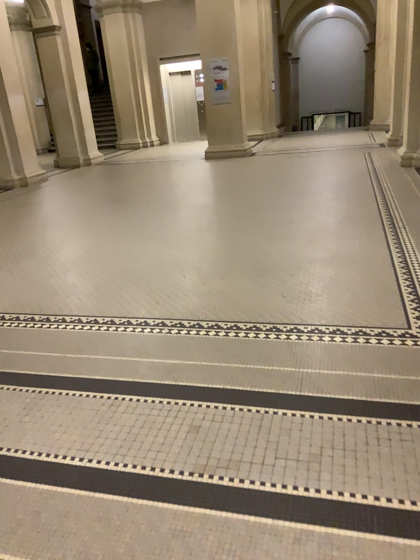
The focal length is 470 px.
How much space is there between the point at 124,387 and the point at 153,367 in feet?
0.71

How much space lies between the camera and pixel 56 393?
2.45m

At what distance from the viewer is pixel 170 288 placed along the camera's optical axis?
3.63m

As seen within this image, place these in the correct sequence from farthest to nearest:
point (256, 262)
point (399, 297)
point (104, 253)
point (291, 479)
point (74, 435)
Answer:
point (104, 253), point (256, 262), point (399, 297), point (74, 435), point (291, 479)

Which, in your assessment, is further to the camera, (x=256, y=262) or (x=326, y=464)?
(x=256, y=262)

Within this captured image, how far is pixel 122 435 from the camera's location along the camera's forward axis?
81.9 inches

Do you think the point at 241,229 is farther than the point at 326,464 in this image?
Yes

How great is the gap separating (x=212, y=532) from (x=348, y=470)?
57cm

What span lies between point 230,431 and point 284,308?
1.24 m

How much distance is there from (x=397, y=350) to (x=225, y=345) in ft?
3.09

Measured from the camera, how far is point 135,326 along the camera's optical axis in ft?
10.1

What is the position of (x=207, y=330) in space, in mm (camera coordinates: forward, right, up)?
(2941, -12, -317)

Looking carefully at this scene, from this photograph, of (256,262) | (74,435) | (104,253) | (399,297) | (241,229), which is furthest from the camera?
(241,229)

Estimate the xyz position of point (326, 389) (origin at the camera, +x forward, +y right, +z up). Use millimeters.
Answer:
(2258, 563, -529)

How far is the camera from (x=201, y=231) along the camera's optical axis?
16.4 feet

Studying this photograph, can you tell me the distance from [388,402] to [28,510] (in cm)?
156

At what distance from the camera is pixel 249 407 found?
2176 mm

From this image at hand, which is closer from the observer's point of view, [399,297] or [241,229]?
[399,297]

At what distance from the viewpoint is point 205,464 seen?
188 cm

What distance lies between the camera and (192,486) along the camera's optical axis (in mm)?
1773

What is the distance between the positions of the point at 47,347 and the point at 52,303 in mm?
702

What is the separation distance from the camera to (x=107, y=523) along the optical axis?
5.42ft

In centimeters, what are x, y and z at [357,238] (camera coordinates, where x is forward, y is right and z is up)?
(433, 137, 39)
